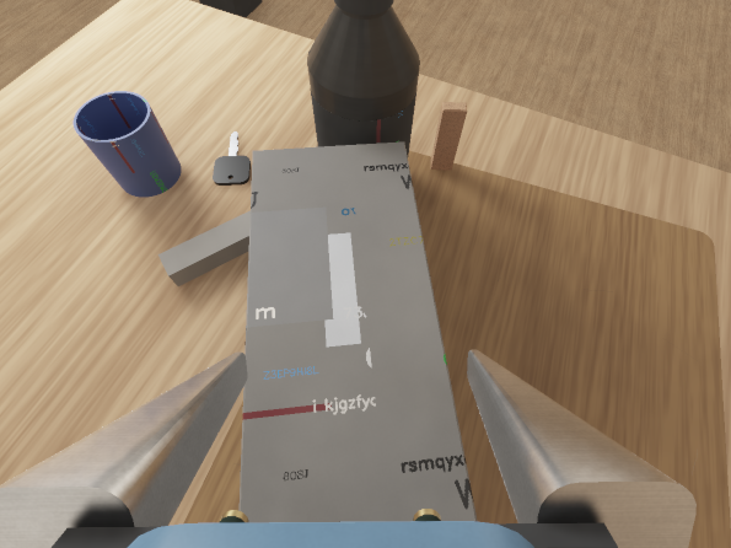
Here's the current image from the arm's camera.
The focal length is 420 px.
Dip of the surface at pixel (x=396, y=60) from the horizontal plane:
58 degrees
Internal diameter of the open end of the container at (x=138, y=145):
44 millimeters
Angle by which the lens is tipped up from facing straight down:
27 degrees
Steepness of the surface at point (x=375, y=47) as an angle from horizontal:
58 degrees
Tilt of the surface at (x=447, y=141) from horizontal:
90 degrees
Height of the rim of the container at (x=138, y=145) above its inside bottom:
55 millimeters
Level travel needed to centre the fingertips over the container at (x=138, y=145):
246 millimeters
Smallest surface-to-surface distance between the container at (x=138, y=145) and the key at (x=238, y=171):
26 millimeters
